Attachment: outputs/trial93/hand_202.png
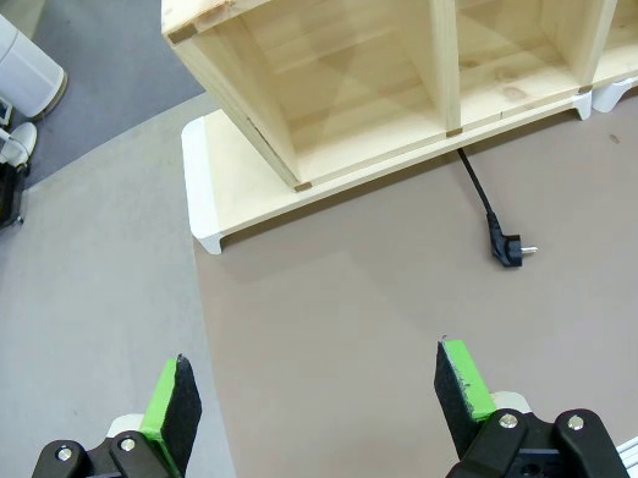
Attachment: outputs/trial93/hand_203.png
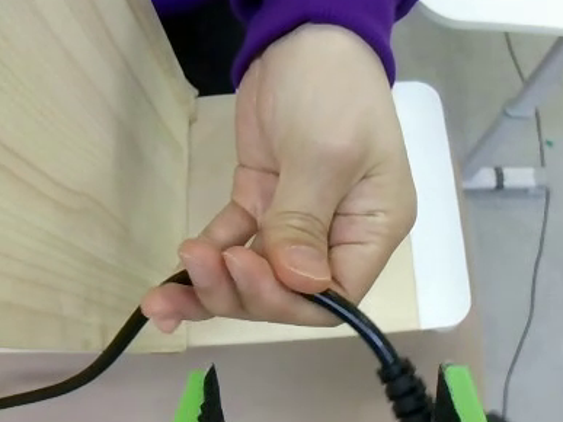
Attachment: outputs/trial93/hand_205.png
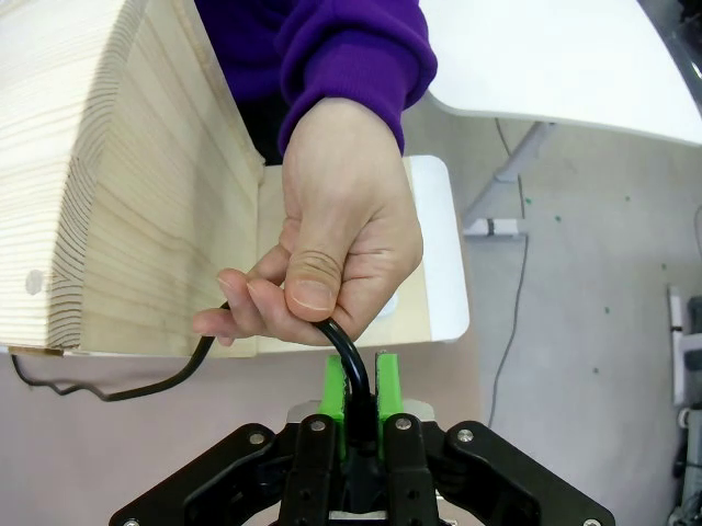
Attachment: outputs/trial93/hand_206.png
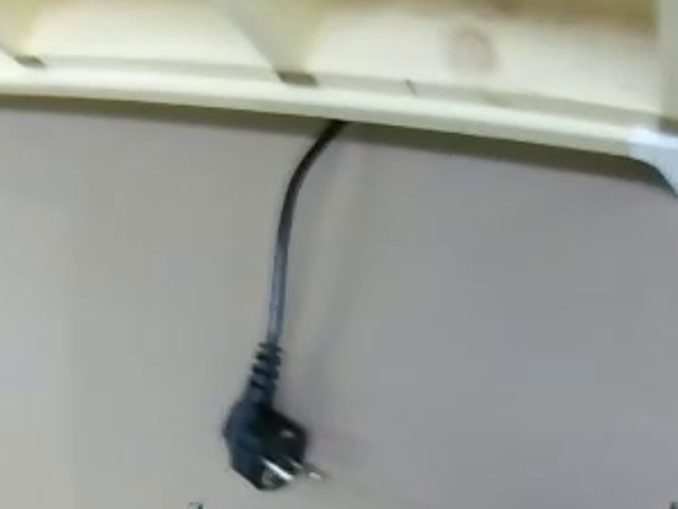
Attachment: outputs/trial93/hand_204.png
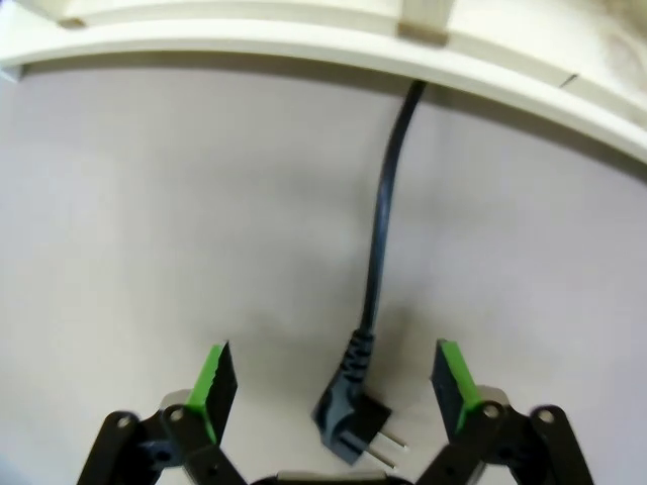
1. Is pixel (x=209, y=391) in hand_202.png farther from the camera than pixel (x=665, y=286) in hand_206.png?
Yes
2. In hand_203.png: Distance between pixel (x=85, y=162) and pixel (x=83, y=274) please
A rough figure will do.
Around 46 millimetres
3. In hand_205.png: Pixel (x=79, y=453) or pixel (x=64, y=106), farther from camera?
Pixel (x=79, y=453)
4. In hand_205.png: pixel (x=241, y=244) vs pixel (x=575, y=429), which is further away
Pixel (x=575, y=429)
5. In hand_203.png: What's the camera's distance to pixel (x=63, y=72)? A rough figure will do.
Around 185 millimetres
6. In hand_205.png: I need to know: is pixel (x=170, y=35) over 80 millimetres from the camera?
Yes
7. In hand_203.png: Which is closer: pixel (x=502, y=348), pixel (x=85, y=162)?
Pixel (x=85, y=162)
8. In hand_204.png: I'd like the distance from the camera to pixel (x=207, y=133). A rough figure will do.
Around 195 millimetres
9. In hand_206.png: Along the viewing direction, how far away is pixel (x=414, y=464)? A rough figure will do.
Around 379 millimetres
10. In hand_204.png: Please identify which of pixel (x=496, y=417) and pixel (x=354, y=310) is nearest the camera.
Pixel (x=496, y=417)
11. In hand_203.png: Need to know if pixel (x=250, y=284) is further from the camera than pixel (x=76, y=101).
No
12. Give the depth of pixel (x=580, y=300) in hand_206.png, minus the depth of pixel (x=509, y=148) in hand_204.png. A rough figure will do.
204 millimetres
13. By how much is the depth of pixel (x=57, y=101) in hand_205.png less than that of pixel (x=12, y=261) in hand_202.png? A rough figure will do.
1712 millimetres
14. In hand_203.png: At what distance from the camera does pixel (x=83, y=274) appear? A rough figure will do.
Around 201 millimetres
